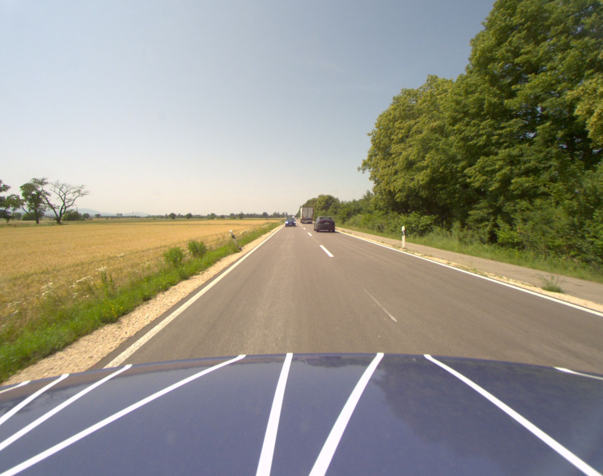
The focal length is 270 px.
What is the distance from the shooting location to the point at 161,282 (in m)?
7.32

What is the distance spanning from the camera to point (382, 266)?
30.5ft

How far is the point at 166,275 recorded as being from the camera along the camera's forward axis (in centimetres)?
847

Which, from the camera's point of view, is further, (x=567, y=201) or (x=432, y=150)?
(x=432, y=150)

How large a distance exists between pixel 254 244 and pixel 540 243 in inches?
562

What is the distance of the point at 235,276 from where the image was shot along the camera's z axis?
7778mm

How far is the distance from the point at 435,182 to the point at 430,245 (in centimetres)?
960

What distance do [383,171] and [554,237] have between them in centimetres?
1875

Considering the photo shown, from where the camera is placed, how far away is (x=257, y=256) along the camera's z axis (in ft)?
38.6

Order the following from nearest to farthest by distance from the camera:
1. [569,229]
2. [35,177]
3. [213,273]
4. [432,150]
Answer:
[213,273] < [569,229] < [432,150] < [35,177]

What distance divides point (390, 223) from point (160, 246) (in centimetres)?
2175

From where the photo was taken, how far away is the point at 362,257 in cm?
1120

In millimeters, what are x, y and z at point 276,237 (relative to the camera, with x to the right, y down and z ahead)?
(-2093, -75, 21841)

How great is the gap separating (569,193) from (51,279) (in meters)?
16.4

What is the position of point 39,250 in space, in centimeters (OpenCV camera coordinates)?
(-1529, 69, 1503)

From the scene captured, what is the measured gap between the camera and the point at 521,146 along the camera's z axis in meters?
13.4

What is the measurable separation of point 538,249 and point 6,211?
105m

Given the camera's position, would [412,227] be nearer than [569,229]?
No

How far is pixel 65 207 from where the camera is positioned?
75435mm

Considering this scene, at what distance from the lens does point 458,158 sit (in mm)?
16802

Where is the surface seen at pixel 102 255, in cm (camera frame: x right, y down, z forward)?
(-960, 81, 1260)

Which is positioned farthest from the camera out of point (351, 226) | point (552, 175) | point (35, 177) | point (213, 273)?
point (35, 177)
